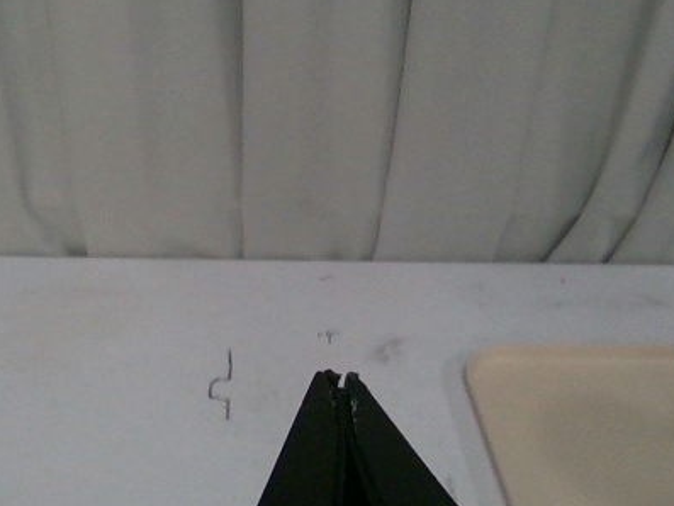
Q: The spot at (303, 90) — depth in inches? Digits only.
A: 20.1
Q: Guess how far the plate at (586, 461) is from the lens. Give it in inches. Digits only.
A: 17.6
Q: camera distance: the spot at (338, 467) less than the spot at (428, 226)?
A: yes
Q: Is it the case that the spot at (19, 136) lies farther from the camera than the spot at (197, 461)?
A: yes
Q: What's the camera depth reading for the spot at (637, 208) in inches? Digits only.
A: 23.8
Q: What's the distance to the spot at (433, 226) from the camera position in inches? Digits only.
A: 23.9
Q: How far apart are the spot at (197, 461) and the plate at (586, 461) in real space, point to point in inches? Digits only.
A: 9.6
